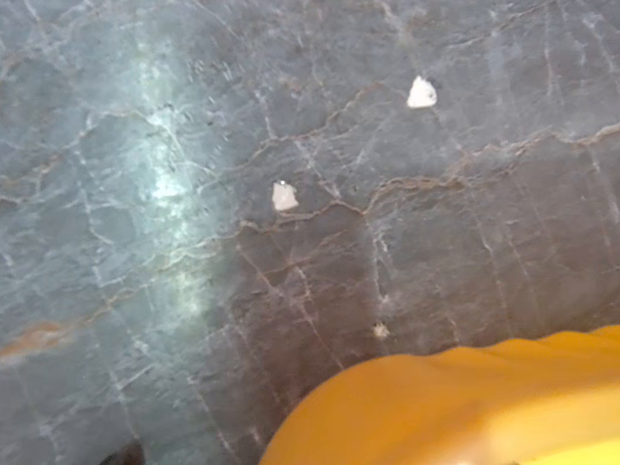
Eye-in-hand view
For this image, determine the depth of point column 331, row 29. Round it.
=> About 4 inches.
From the camera, how far is point column 546, row 57? Round it.
=> About 5 inches.
Measure how far point column 492, row 117 and point column 38, row 6 are from each other. Round it.
=> About 5 inches.
Point column 492, row 117 vs point column 38, row 6: is the first one nearer the camera? Write 1 for yes and 0 for no.
=> 0
How far away from the viewer does point column 416, row 105 sit? Round it.
=> About 4 inches.
